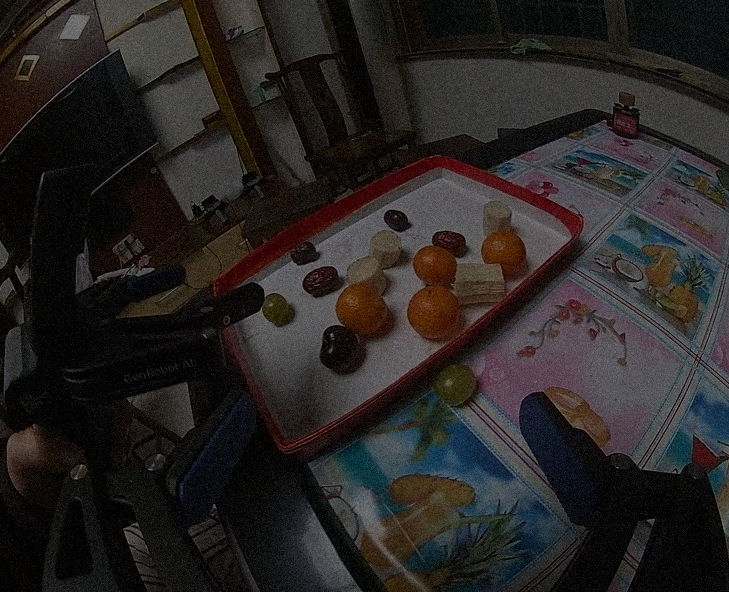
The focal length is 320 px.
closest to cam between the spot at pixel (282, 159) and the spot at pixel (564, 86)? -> The spot at pixel (564, 86).
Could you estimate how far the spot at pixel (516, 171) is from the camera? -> 37.2 cm.
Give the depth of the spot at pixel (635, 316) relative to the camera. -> 18.1 cm.
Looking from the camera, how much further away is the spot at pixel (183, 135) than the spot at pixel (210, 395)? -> 129.3 cm.
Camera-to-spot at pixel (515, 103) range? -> 126.6 cm.
